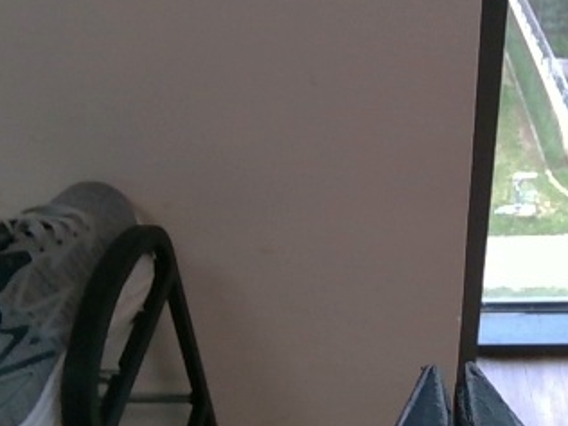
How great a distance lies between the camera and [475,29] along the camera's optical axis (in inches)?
19.76

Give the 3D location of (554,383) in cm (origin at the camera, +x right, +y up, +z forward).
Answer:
(42.1, -26.7, 106.5)

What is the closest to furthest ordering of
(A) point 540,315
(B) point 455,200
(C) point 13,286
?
(C) point 13,286 → (B) point 455,200 → (A) point 540,315

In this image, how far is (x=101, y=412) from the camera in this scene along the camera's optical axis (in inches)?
18.44

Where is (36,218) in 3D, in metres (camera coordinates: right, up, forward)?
(-0.159, -0.004, 0.495)

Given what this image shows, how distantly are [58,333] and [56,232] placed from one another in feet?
0.25

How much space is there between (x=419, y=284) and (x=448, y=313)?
4.4 cm

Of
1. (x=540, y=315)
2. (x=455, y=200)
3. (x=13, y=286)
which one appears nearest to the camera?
(x=13, y=286)

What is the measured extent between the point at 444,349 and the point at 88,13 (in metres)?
0.42

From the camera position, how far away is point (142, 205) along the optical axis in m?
0.62

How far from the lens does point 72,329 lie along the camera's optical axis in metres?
0.46

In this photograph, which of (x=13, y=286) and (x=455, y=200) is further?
(x=455, y=200)

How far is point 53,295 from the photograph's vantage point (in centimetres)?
46.3

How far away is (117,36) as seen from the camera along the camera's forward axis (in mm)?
539

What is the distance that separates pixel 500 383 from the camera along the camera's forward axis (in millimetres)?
1083

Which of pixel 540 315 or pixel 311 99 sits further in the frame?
pixel 540 315

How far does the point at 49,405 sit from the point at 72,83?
0.24 metres

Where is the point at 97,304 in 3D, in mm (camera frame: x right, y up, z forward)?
(-115, -58, 471)

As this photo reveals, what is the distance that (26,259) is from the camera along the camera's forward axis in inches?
18.20

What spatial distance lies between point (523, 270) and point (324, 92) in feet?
2.24

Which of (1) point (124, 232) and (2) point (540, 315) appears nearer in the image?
(1) point (124, 232)

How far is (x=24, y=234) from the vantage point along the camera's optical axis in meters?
0.48
